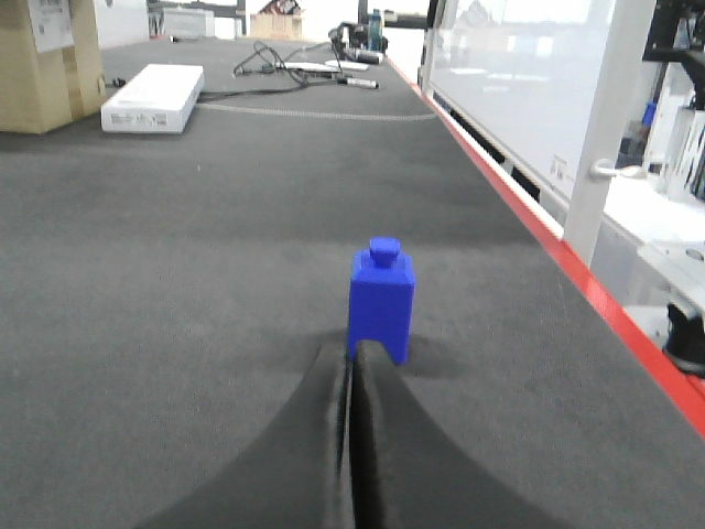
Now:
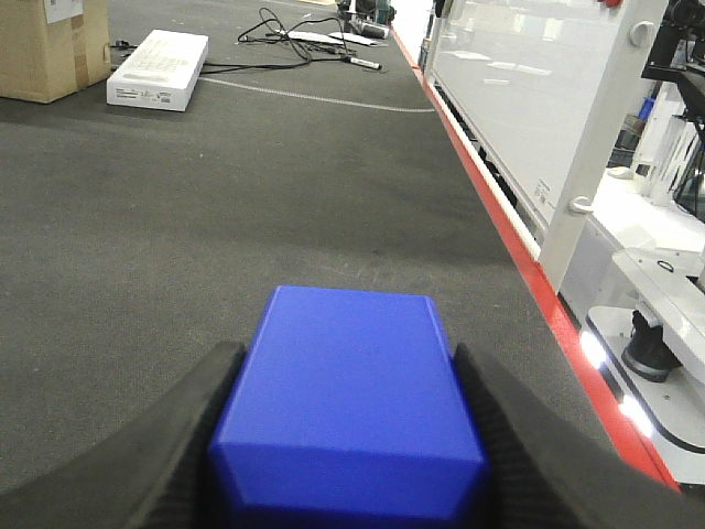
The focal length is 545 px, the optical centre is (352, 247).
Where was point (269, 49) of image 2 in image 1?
[265, 78]
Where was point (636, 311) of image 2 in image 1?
[670, 304]
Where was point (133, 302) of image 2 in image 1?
[127, 302]
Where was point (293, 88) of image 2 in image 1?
[291, 108]
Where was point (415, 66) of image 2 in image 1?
[413, 83]
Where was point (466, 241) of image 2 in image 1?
[483, 226]
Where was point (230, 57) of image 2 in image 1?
[227, 86]
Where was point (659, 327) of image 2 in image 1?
[697, 318]
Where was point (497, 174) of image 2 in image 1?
[507, 165]
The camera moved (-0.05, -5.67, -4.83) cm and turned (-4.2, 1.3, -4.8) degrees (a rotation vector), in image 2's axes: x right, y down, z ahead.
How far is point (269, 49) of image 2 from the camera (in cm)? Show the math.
Match in image 1: (265, 78)
Lens distortion: small
Without the rotation = (265, 78) rotated by (4.2, -1.3, 4.8) degrees = (266, 25)
Disparity in y = 25 − 49 = -24 px
Pixels from centre = 25 − 247 = -222 px
Depth = (focal length × move down − pixels from centre × move ahead) ÷ disparity = (545 × (-5.67) − (-222) × (-4.83)) ÷ (-24) = (-3090.15 − 1072.26) ÷ (-24) = -4162.41 ÷ (-24) = 173.4 cm
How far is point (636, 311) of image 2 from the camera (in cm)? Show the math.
Match in image 1: (670, 304)
Lens distortion: small
Without the rotation = (670, 304) rotated by (4.2, -1.3, 4.8) degrees = (648, 289)
Disparity in y = 289 − 311 = -22 px
Pixels from centre = 289 − 247 = 42 px
Depth = (focal length × move down − pixels from centre × move ahead) ÷ disparity = (545 × (-5.67) − 42 × (-4.83)) ÷ (-22) = (-3090.15 − (-202.86)) ÷ (-22) = -2887.29 ÷ (-22) = 131.2 cm
